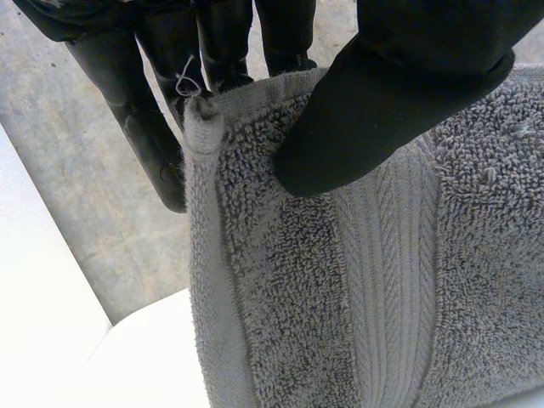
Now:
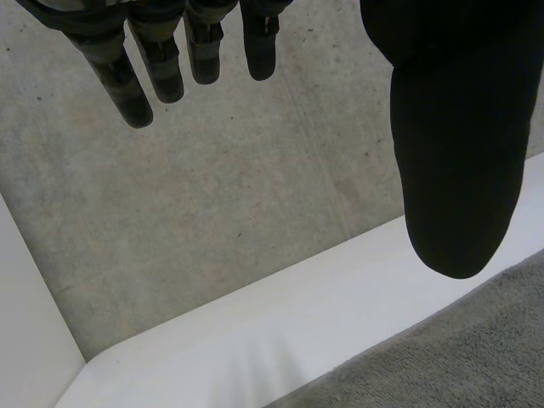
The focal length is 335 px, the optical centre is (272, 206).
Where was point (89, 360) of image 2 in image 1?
[116, 324]
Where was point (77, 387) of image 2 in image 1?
[107, 347]
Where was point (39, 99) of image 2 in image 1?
[53, 65]
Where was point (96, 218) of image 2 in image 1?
[116, 186]
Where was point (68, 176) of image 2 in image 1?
[86, 144]
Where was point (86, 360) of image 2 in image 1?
[112, 324]
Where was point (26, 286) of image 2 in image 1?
[53, 253]
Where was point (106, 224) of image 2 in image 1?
[126, 192]
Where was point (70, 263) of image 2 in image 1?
[92, 231]
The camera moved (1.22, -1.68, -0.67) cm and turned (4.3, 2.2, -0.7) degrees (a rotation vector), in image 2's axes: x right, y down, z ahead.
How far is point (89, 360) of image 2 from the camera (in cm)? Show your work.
Same point in image 1: (116, 324)
Lens distortion: small
With the camera's turn undone = (116, 324) rotated by (-4.3, -2.2, 0.7) degrees = (93, 354)
Shift in y = 354 - 360 = -6 px, too small to triangulate
Depth by eye ~ 62.6 cm
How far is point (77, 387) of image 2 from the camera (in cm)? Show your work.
Same point in image 1: (107, 347)
Lens distortion: small
With the camera's turn undone = (107, 347) rotated by (-4.3, -2.2, 0.7) degrees = (82, 379)
Shift in y = 379 - 387 = -8 px, too small to triangulate
Depth by eye ~ 51.7 cm
